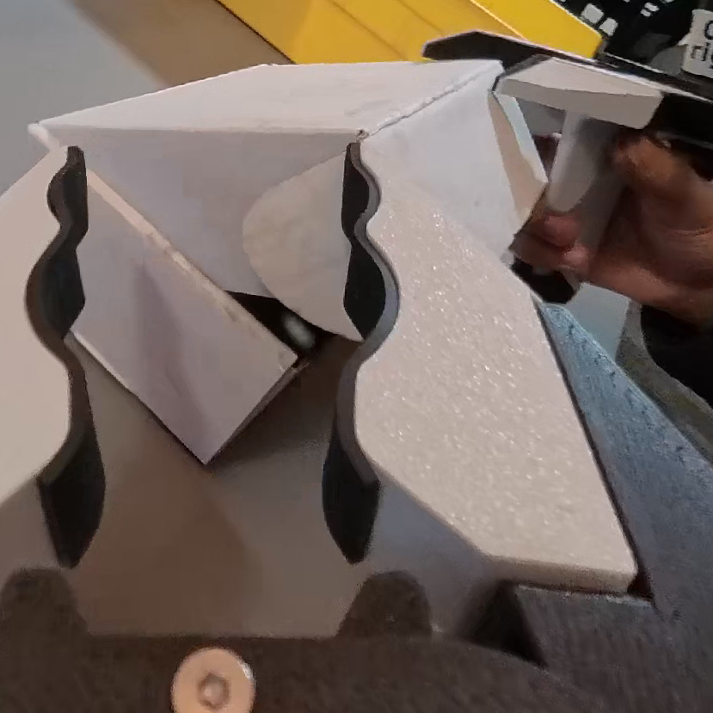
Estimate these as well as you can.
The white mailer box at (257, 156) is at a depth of 16 cm.
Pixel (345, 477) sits 8 cm from the camera.
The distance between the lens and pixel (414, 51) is 42 cm.
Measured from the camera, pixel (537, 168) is 24 cm away.
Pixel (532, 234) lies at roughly 35 cm from the camera.
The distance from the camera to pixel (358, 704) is 6 cm.
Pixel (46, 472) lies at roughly 7 cm from the camera.
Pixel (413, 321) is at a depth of 9 cm.
